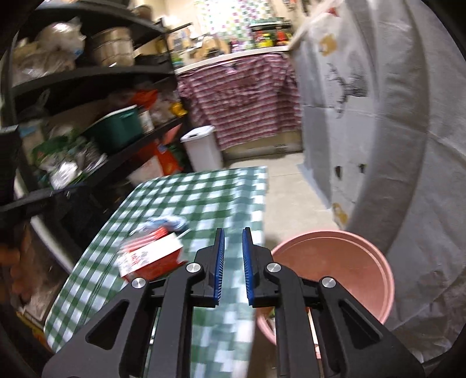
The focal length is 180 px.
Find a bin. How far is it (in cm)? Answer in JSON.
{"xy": [199, 142], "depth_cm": 109.2}
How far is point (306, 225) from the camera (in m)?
0.714
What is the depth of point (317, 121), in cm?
71.6
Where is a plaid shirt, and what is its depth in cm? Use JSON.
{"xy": [248, 97], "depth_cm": 110.8}
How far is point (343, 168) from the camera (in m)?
0.529
